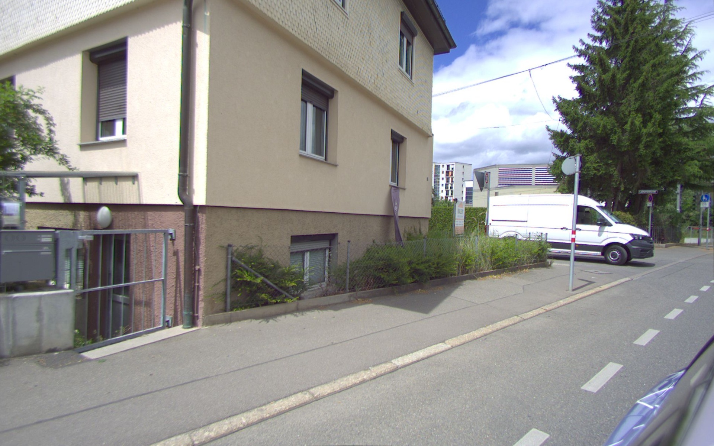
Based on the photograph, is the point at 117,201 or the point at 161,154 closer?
the point at 161,154

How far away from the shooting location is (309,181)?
629 cm

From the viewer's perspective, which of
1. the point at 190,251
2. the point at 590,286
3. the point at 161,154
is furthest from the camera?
the point at 590,286

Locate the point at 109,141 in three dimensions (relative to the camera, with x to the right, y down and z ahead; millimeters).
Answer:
(-3484, -1071, 5295)

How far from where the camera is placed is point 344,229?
7.42m

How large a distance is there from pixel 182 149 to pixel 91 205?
2403 millimetres

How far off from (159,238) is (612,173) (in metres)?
25.3

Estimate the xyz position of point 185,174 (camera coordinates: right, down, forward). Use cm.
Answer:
(-199, -51, 439)

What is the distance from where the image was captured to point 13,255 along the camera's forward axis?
3.34 metres

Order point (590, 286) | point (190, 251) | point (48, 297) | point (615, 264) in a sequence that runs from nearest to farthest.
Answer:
point (190, 251) → point (48, 297) → point (590, 286) → point (615, 264)

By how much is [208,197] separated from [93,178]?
2453 mm

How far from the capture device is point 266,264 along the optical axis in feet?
16.7

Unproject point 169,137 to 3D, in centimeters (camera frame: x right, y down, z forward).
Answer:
(-233, -99, 470)

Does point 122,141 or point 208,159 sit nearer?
point 208,159

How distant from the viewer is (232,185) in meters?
4.78

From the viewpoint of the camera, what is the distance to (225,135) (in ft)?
15.2

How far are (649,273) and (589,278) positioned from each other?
3.42 m

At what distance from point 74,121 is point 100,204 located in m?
1.41

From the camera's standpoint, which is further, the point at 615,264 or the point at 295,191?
the point at 615,264

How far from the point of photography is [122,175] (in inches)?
203

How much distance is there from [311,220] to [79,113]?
3914mm

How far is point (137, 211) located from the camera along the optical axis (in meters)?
5.11

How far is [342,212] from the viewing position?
736 centimetres
